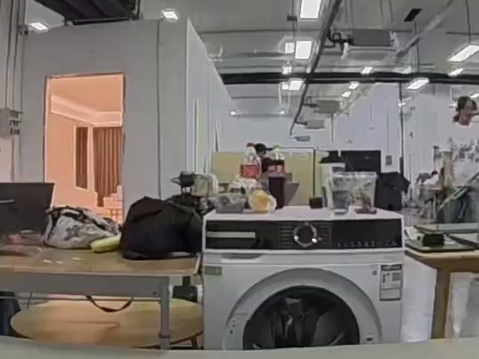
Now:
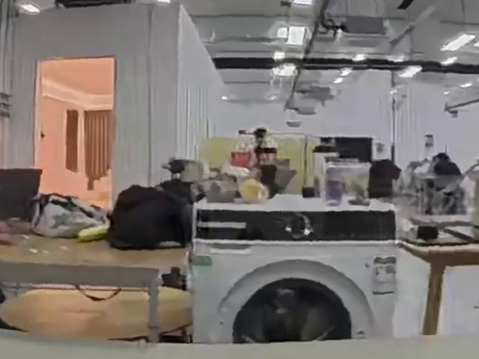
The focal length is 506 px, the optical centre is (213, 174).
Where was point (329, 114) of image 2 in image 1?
[338, 128]
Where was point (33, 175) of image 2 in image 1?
[45, 188]
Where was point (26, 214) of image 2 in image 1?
[39, 226]
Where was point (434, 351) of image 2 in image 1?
[440, 353]
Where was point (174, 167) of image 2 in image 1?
[184, 180]
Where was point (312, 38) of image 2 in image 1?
[319, 52]
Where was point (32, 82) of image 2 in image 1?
[42, 99]
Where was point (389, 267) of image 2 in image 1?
[396, 274]
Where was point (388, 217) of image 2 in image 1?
[394, 225]
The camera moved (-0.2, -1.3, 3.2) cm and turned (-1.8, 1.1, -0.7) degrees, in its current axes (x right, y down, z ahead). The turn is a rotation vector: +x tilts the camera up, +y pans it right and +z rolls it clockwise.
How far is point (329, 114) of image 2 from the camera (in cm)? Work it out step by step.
Match in image 1: (338, 128)
Lens distortion: small
With the camera's turn undone = (338, 128) rotated by (1.8, -1.1, 0.7) degrees = (329, 114)
Disparity in x = 329 − 329 = 0 px, too small to triangulate
Depth by eye ≈ 817.7 cm
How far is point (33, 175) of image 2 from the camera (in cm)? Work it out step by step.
Match in image 1: (45, 188)
Lens distortion: too large to triangulate
Depth by eye ≈ 172.7 cm
